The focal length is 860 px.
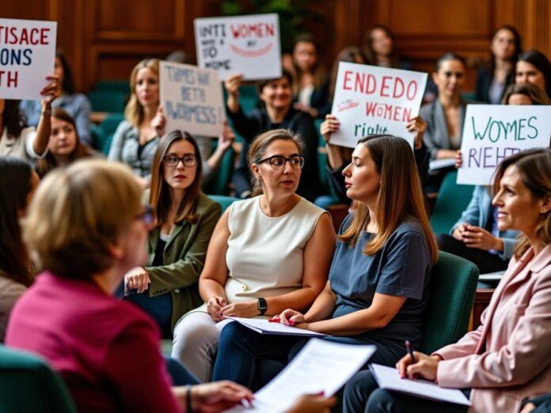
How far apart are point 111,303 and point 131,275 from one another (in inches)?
67.7

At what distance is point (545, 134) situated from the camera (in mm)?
3570

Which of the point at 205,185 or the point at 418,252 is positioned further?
the point at 205,185

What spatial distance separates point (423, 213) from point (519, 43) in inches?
139

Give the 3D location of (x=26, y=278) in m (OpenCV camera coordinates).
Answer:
(-0.60, 0.17, 2.06)

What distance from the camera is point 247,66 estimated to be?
16.5 feet

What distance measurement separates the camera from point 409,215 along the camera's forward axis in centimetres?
279

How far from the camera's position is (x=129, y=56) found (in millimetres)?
7570

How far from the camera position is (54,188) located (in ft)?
5.20

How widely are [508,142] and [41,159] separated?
226 cm

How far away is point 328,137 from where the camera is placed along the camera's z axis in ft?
12.8

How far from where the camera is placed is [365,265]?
110 inches

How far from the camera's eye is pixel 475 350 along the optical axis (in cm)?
247

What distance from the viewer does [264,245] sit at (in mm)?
3203

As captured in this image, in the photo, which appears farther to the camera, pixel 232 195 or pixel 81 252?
pixel 232 195

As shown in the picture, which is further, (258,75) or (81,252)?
(258,75)

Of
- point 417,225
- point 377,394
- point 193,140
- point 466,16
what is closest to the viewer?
point 377,394

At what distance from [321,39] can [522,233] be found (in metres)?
5.37

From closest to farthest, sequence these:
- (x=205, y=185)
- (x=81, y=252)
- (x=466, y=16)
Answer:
(x=81, y=252) < (x=205, y=185) < (x=466, y=16)

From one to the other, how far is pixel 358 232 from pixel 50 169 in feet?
6.81

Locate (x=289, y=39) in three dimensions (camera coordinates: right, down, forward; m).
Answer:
(0.12, -1.41, 7.27)

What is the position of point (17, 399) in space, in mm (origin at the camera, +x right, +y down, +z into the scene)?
(-483, 360, 1608)

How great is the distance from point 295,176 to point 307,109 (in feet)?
8.22
